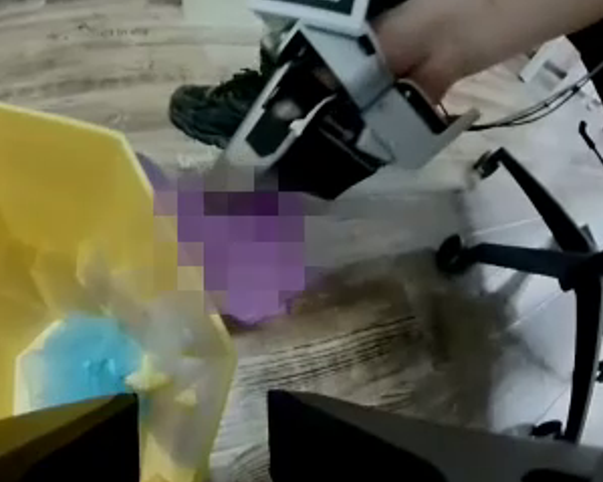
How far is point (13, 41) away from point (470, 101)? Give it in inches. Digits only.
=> 56.0
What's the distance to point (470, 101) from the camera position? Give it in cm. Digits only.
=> 104.9
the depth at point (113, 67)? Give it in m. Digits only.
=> 0.508
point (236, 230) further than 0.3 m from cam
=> no
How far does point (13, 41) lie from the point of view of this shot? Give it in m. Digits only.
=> 0.445
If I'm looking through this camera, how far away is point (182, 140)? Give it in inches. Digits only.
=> 18.7
